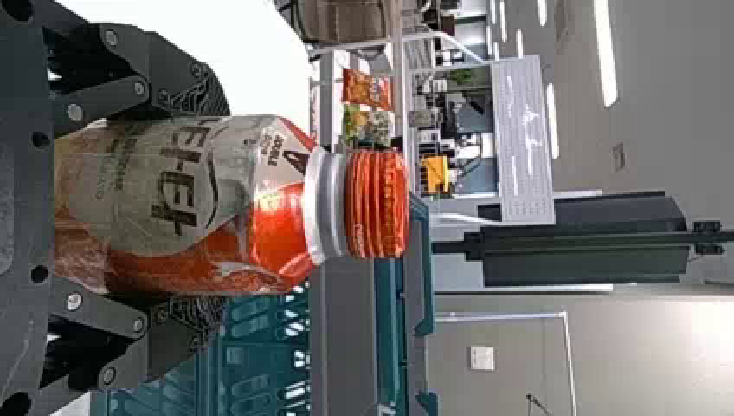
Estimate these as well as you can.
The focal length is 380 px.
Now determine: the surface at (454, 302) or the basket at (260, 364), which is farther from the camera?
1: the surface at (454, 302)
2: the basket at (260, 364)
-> 1
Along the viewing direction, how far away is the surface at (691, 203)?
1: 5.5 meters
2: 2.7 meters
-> 2
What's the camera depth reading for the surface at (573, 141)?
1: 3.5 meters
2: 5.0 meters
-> 2
